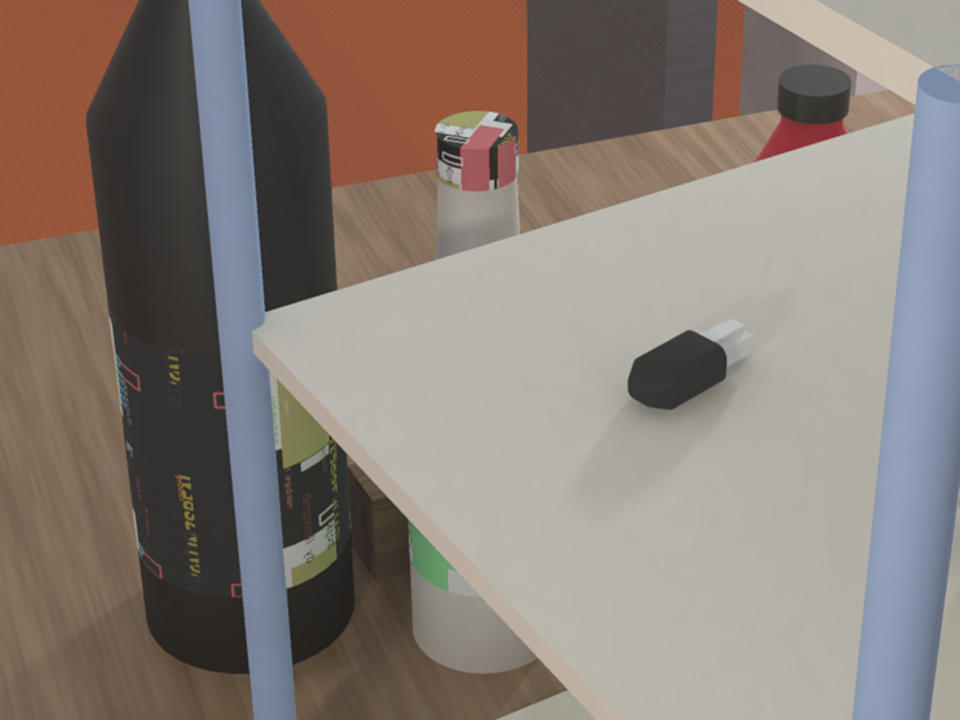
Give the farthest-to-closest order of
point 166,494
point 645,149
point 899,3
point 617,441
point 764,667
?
point 645,149 → point 166,494 → point 617,441 → point 764,667 → point 899,3

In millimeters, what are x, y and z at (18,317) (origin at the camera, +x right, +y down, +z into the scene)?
(-235, -22, 1142)

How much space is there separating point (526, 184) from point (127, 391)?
1.449 ft

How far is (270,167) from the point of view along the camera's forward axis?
31.20 inches

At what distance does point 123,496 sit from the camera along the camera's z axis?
1012 mm

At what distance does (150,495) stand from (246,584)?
12.0cm

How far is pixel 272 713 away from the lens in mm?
798

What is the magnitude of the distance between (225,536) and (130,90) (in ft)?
0.606

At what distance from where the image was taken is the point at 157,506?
2.875ft

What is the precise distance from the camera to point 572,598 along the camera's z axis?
597 millimetres

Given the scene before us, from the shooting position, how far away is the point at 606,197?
4.067 feet

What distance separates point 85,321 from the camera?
113.8cm

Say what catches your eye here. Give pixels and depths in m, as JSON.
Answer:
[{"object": "plug", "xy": [687, 365], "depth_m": 0.667}]

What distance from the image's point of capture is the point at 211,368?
829 mm

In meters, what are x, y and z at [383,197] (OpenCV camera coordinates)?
(-0.054, -0.090, 1.243)

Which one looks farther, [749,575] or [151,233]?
[151,233]

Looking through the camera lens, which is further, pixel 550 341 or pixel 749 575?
pixel 550 341

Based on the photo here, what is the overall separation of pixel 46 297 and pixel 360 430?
0.532 m
